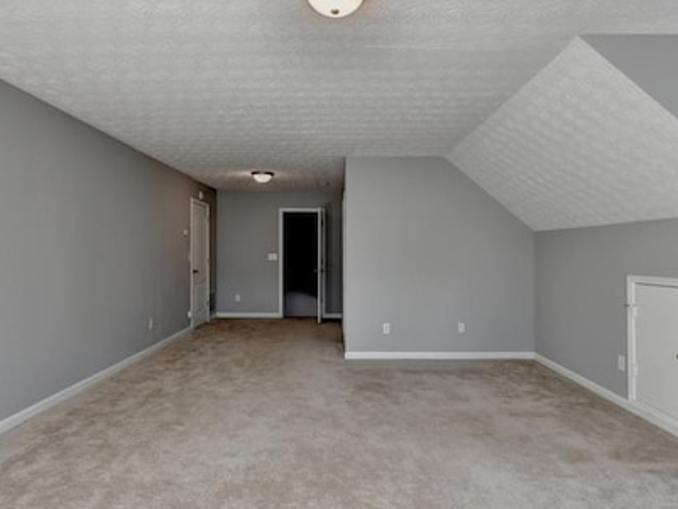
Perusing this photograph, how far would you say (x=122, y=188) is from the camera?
4.81 meters

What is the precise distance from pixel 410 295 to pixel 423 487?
2991 mm

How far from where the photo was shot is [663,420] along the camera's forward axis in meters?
3.17

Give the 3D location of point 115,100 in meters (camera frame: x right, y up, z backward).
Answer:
(-1.61, 1.11, -3.51)

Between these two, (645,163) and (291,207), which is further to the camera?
(291,207)

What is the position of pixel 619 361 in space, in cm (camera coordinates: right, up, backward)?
(216, -82, -368)

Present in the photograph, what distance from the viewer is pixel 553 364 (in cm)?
477

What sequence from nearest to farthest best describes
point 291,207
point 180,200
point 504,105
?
1. point 504,105
2. point 180,200
3. point 291,207

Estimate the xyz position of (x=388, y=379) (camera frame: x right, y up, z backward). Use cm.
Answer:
(46, -115, -444)

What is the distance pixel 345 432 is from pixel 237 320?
5214mm

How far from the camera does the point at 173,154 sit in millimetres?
5329

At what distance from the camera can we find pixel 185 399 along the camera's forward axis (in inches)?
150

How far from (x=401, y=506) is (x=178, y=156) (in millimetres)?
4420

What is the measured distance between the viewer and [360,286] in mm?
5308

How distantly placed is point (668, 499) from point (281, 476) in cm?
189

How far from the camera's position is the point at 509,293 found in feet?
17.3

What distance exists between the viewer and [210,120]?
396cm

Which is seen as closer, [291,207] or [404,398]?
[404,398]

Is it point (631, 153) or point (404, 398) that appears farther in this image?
point (404, 398)

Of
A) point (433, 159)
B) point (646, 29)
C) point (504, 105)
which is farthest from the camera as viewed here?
point (433, 159)

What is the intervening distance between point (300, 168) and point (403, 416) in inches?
139

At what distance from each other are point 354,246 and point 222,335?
253cm

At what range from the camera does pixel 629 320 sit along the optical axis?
3545 millimetres
